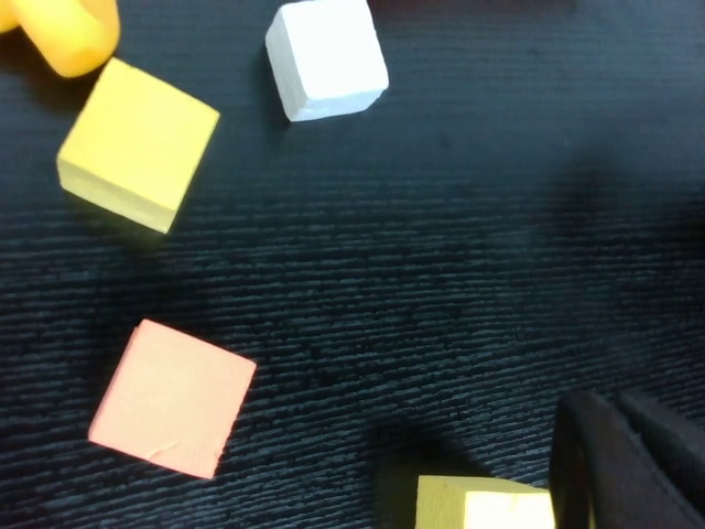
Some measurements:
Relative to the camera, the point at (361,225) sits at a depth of 27 cm.
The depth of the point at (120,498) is 22 cm.
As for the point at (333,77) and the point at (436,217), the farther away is the point at (436,217).
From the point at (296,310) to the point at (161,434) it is 8 cm.
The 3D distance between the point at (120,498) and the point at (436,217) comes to 16 cm.
